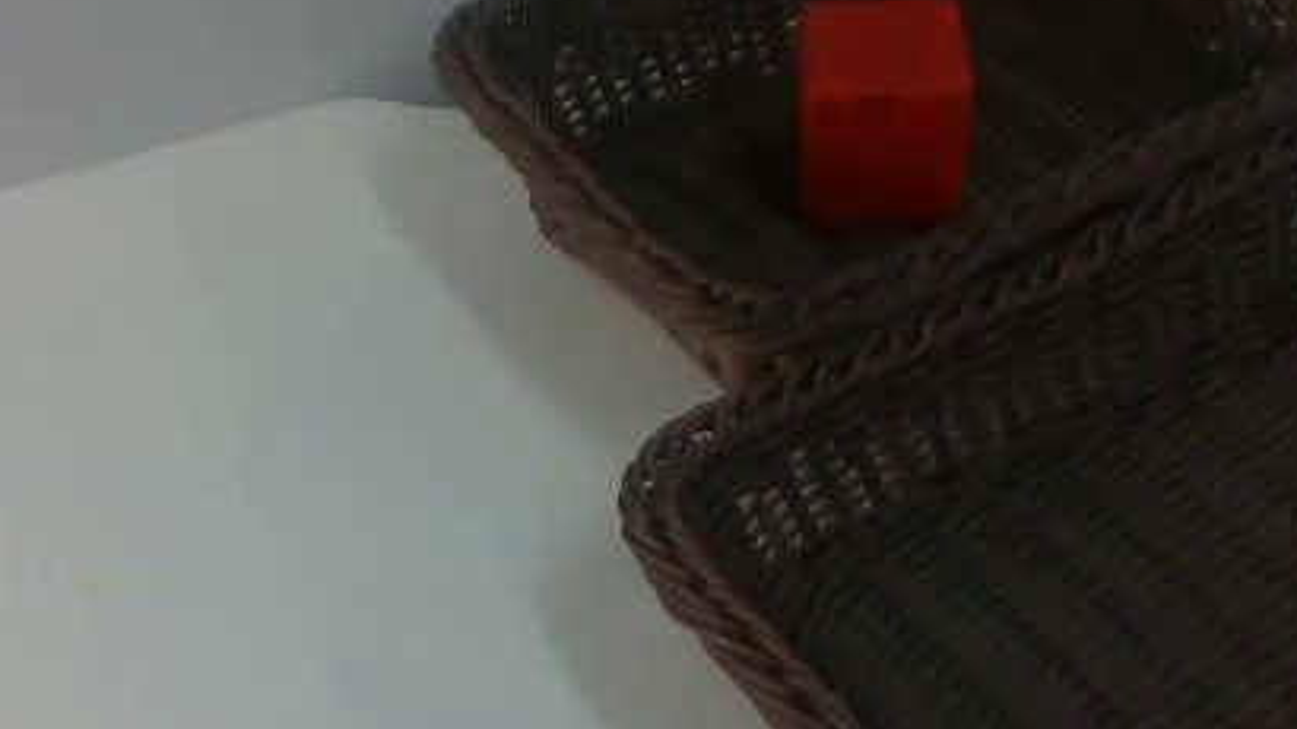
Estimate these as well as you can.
<question>what is distance of the red cube to the camera
Report lengths in centimeters.</question>
<answer>58.6 cm.</answer>
<question>Quick one: is the red cube under 3 cm wide? Reply YES or NO.</question>
<answer>NO.</answer>
